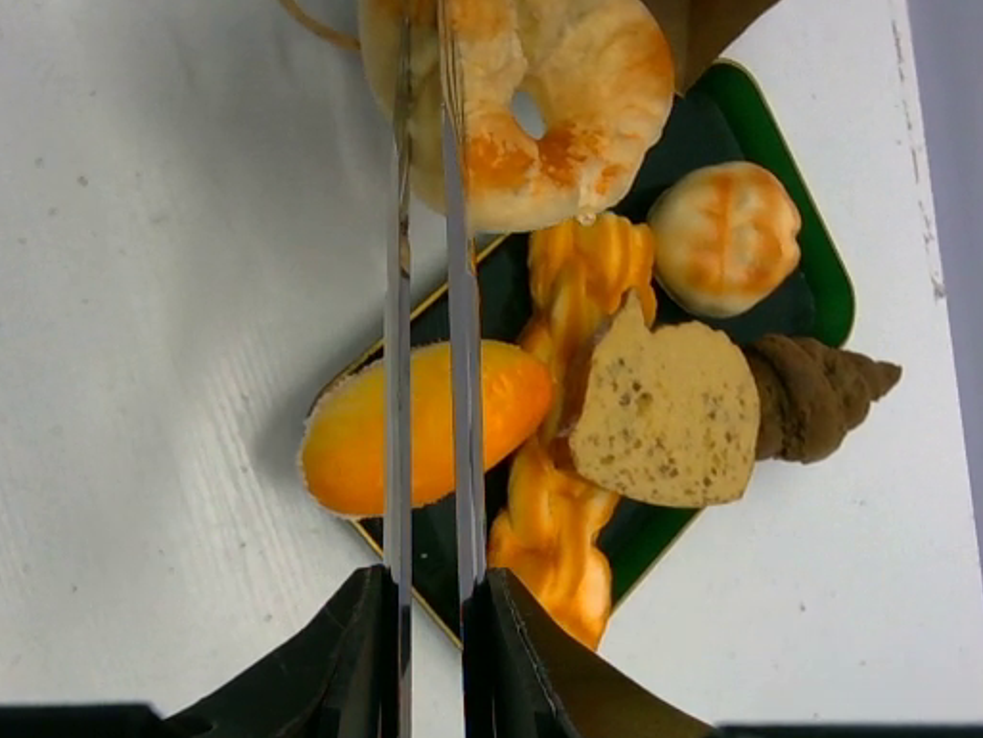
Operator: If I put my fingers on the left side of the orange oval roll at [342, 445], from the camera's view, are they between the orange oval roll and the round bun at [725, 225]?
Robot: no
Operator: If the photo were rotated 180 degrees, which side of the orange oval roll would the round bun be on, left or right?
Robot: left
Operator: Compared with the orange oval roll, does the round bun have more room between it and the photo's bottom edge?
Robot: yes
